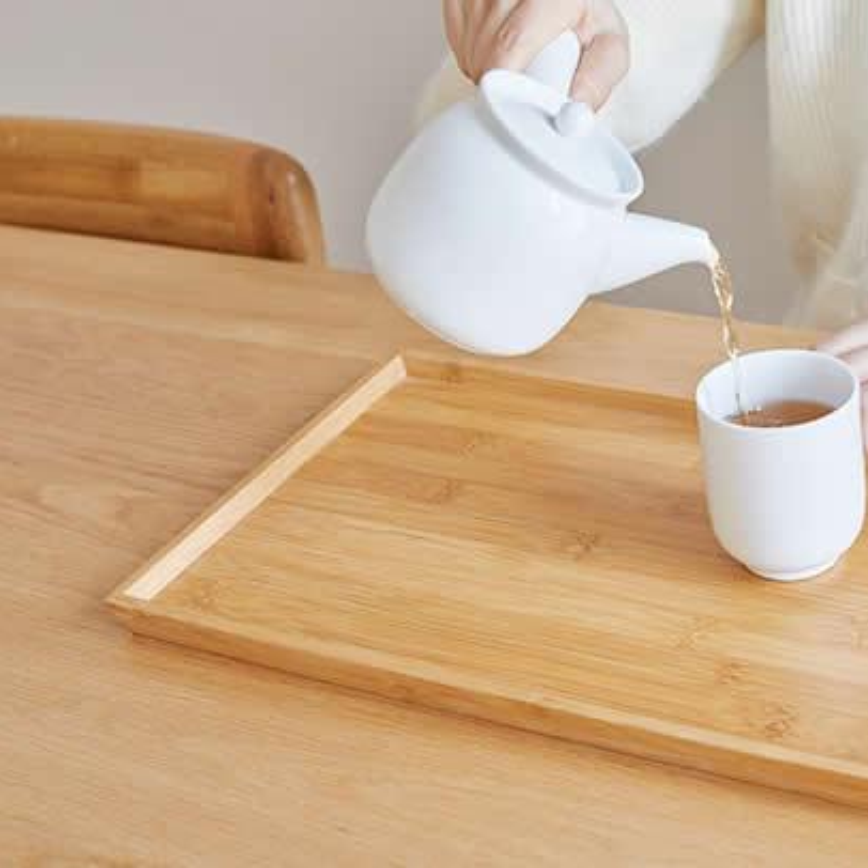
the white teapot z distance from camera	0.866 m
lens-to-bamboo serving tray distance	0.934 m
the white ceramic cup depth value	0.887 m
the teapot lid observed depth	0.876 m
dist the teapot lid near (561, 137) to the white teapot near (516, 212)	0.037 m
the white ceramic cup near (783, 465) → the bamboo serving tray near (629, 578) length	0.092 m
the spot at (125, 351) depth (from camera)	1.169 m
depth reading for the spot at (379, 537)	0.971 m
